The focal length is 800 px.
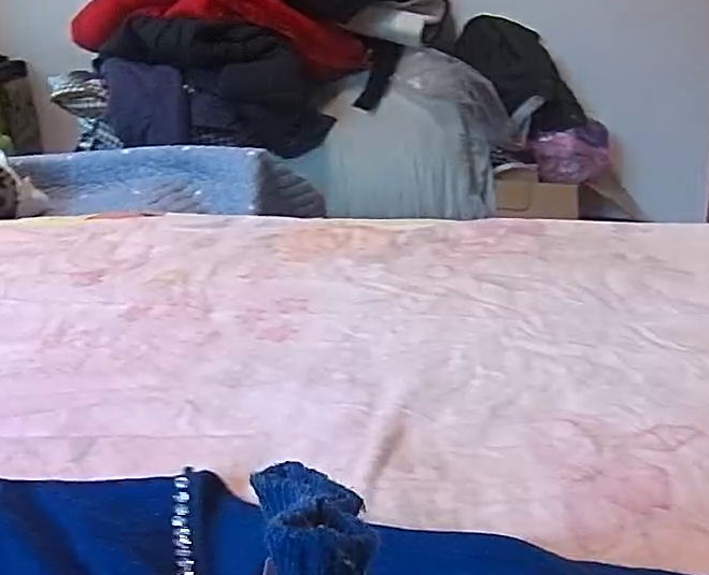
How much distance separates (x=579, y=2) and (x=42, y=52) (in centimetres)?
180.4

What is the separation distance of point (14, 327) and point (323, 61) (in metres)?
1.46

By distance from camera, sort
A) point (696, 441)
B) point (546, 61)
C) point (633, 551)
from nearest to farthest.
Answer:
point (633, 551)
point (696, 441)
point (546, 61)

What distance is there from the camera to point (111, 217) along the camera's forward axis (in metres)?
0.75

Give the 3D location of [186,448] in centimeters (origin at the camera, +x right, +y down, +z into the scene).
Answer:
(-7.8, 7.5, 36.5)

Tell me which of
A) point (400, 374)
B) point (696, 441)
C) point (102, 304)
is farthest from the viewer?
point (102, 304)

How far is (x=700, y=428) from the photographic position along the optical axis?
36.1cm

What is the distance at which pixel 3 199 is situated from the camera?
0.85m

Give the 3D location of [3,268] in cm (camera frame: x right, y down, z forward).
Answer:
(-29.1, -2.2, 62.8)

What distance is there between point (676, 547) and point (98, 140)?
174.6 cm

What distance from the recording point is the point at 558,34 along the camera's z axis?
7.233 ft

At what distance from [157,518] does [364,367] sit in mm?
164

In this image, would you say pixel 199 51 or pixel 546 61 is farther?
pixel 546 61

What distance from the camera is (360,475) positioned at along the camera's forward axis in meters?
0.34

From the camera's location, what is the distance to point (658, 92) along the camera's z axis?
218.9 centimetres

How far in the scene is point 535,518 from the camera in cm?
30.9

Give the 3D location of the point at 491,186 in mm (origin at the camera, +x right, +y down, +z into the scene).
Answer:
(338, -254, 1970)

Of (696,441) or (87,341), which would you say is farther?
(87,341)

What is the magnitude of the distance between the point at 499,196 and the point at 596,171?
28.5cm

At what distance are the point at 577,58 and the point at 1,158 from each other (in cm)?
175.9

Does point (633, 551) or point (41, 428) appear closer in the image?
point (633, 551)

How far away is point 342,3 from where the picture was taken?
1863mm

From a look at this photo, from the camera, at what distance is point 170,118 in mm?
1691
